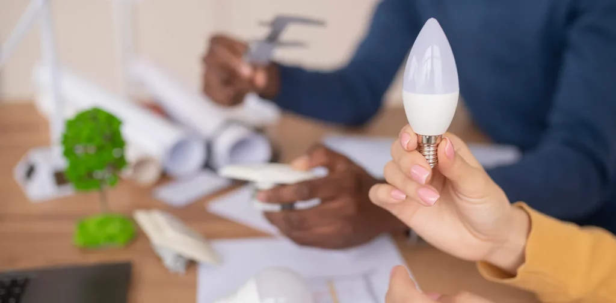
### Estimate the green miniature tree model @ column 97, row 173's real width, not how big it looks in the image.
6.1 cm.

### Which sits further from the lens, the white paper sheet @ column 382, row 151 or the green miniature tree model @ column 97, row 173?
The white paper sheet.

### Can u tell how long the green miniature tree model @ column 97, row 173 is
14.1 cm.

